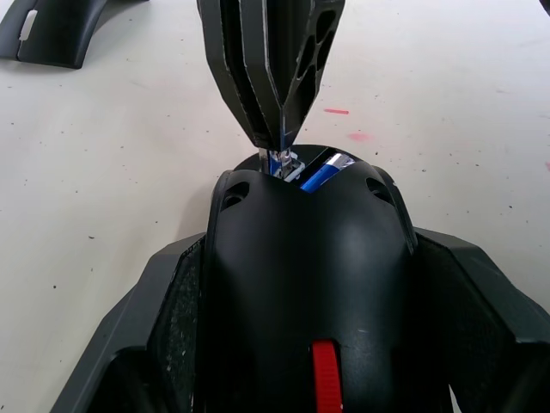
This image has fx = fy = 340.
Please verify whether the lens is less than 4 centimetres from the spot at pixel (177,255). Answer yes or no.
no
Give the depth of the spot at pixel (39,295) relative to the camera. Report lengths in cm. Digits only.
10.1
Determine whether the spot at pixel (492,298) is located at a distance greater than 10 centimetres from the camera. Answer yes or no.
no
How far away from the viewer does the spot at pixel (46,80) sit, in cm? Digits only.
17.6
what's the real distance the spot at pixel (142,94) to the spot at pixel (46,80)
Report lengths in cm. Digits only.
5.8
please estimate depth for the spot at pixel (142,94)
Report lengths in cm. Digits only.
16.6
